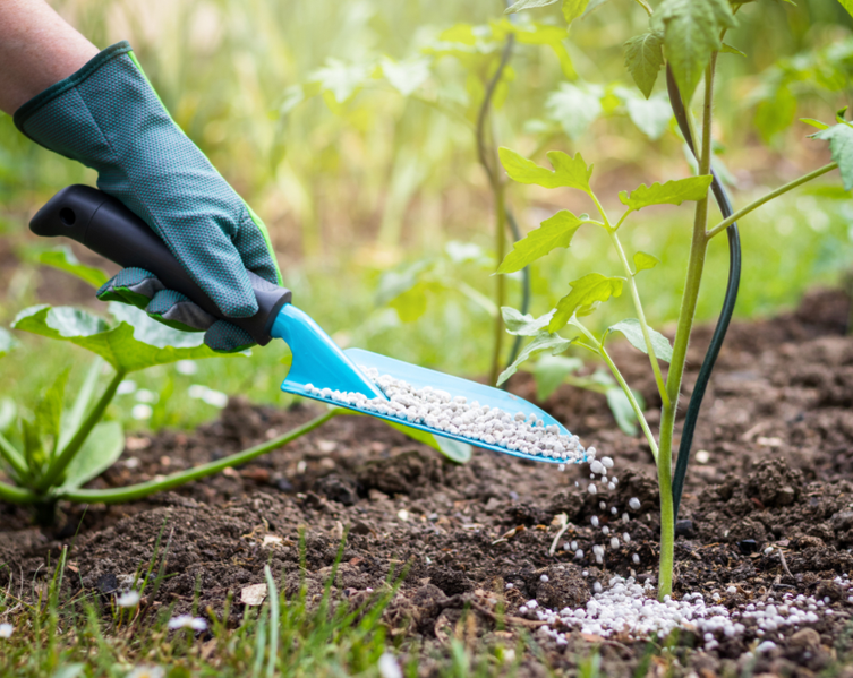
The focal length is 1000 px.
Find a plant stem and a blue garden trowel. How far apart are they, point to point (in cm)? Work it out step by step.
Plant stem: pixel (680, 349), depth ≈ 50.3 cm
Blue garden trowel: pixel (270, 317), depth ≈ 58.4 cm
Difference across the image ≈ 22.0 cm
Depth difference = 58.4 − 50.3 = 8.1 cm
Distance = √(difference across the image² + depth difference²) = √(22.0² + 8.1²) = 23.4 cm
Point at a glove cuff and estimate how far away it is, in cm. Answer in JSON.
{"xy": [66, 85], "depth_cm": 56.1}
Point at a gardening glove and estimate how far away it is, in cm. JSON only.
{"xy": [158, 194], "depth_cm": 56.8}
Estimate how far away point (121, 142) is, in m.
0.571
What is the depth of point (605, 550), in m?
0.582
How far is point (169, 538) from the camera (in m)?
0.593
